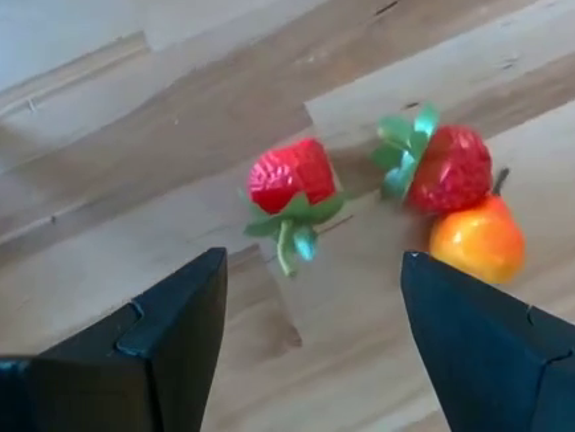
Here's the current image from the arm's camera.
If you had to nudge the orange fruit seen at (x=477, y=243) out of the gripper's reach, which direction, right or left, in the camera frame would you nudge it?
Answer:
right
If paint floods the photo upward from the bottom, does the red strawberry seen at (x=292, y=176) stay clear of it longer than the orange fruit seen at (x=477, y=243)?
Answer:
yes
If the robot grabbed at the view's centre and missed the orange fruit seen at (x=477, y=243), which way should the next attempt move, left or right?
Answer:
right
